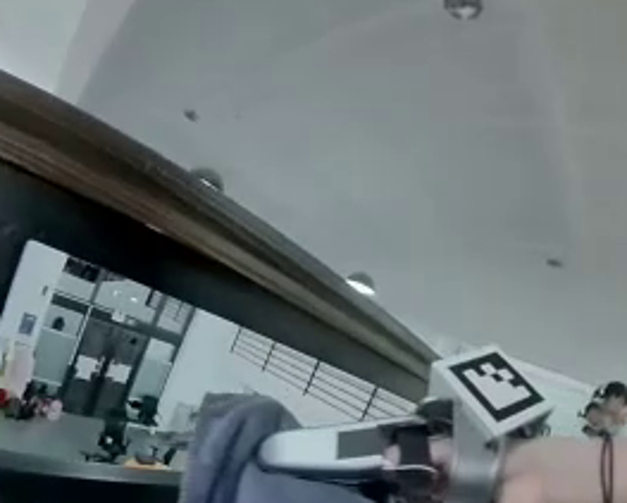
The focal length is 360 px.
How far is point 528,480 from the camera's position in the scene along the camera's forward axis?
0.187 metres

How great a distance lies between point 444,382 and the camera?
0.743ft

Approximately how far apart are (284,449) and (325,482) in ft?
0.110

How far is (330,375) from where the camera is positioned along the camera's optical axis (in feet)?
24.827

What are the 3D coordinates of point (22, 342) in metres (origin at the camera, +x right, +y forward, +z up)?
(-6.131, 5.930, -1.620)

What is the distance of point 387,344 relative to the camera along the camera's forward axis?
1.517 ft

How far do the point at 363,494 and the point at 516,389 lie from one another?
127 mm

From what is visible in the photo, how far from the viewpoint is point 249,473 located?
19.5 cm

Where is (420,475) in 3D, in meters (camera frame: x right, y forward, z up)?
(0.071, 0.191, -0.131)

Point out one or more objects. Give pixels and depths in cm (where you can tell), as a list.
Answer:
- rail (67, 134)
- cloth (230, 468): 19.2 cm

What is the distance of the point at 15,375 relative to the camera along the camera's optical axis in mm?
5693

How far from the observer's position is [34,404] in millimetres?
5955

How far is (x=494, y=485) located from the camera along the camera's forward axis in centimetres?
17.8

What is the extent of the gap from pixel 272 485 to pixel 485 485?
13.0 centimetres
